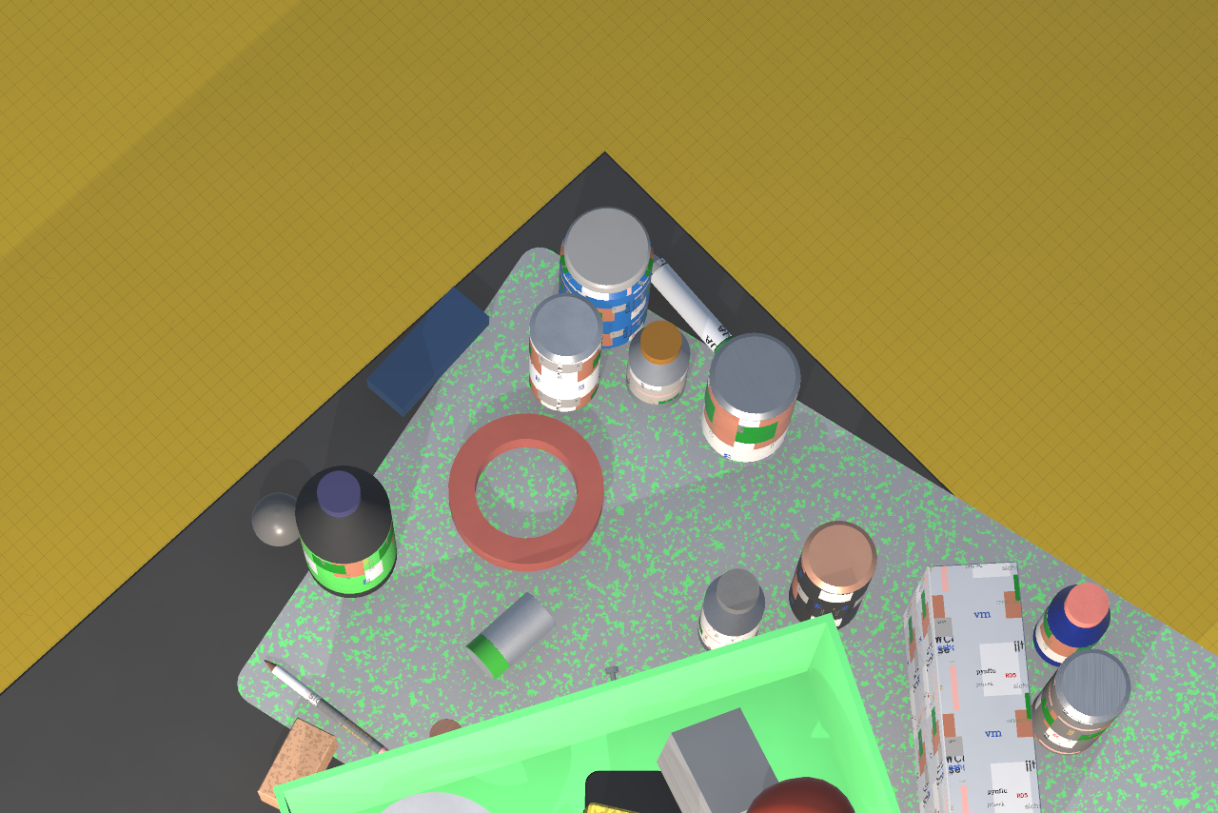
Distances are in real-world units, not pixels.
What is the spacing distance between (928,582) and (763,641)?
0.413 feet

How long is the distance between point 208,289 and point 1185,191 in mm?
993

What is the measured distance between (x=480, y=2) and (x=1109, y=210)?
677 mm

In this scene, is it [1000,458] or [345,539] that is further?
[1000,458]

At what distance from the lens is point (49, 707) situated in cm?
247.0

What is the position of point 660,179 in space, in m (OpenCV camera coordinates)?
(0.053, -0.230, 3.426)

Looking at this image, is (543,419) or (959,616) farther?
(543,419)

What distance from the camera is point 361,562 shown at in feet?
7.87

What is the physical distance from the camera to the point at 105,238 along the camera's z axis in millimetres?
3394

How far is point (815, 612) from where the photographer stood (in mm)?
2443

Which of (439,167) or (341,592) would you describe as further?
(439,167)

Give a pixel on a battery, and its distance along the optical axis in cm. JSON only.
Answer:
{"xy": [510, 636], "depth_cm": 245.9}

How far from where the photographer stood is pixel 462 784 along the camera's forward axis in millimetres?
2458

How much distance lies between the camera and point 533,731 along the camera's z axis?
93.23 inches

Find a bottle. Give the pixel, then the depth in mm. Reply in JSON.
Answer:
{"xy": [658, 366], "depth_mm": 2460}

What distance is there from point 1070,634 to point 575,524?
1.219 ft

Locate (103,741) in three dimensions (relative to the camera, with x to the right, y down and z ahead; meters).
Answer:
(-0.369, 0.244, 2.464)

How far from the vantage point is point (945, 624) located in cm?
233.8

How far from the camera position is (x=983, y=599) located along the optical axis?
2344mm
